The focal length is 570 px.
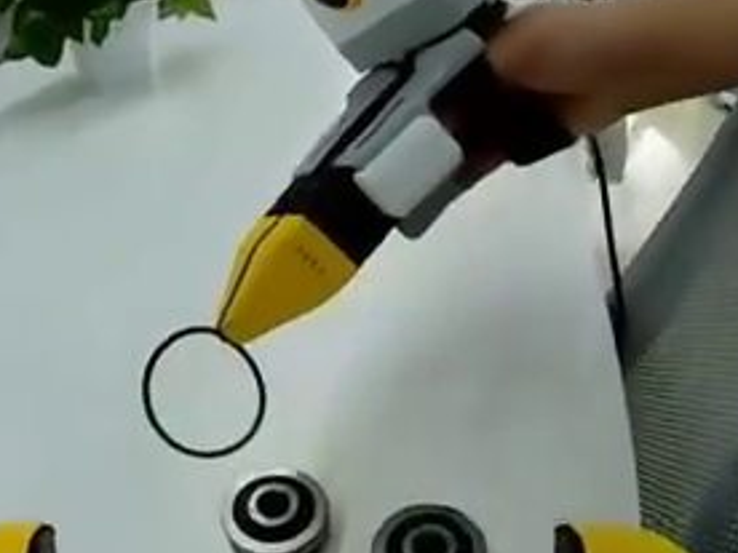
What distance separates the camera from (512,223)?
0.404 m

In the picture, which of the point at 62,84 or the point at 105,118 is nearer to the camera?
the point at 105,118

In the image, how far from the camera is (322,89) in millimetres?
672

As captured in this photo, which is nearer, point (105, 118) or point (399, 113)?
point (399, 113)

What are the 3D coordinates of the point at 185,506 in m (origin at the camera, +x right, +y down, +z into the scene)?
(-0.077, 0.098, 0.218)

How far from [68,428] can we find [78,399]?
0.069ft

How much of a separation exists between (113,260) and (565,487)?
0.322m

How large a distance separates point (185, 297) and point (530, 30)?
9.79 inches

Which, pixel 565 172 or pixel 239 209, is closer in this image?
pixel 239 209

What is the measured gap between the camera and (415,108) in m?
0.176

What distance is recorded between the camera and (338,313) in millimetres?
323

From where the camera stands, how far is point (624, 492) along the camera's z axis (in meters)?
0.219

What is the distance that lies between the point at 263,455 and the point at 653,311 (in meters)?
0.230

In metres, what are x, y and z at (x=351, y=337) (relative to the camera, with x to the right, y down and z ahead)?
(-0.009, 0.033, 0.306)

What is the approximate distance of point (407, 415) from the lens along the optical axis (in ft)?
0.858

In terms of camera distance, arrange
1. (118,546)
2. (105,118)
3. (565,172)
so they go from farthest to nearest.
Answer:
(105,118)
(565,172)
(118,546)

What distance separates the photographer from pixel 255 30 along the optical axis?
3.362ft

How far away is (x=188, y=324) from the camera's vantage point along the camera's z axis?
1.032 feet

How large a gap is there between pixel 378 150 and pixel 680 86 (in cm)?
15.9

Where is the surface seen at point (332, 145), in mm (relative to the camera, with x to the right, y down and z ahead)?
(-14, -52, 222)

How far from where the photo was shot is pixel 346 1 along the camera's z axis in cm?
20.0

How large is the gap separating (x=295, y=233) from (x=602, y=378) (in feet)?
0.625

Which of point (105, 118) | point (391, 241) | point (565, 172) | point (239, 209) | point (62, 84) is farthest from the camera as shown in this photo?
point (62, 84)
